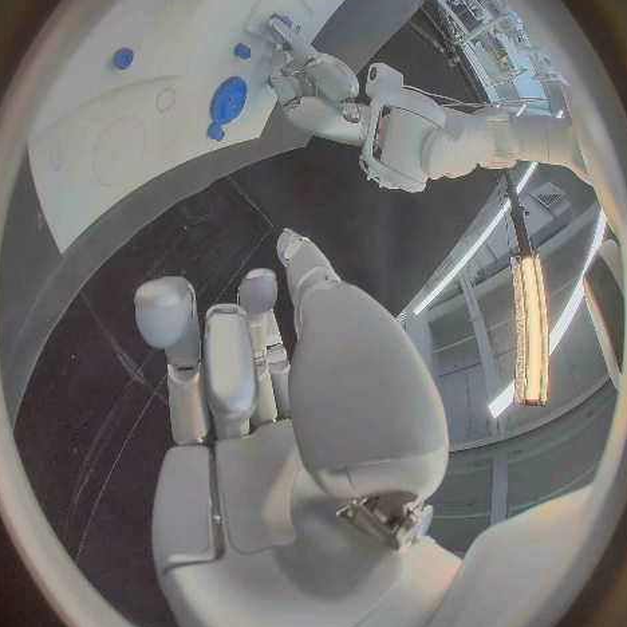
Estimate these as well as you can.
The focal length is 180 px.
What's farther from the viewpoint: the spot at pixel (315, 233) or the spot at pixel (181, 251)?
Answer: the spot at pixel (315, 233)
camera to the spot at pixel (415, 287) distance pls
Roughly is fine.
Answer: 47 in
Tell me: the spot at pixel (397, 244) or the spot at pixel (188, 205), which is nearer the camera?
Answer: the spot at pixel (188, 205)
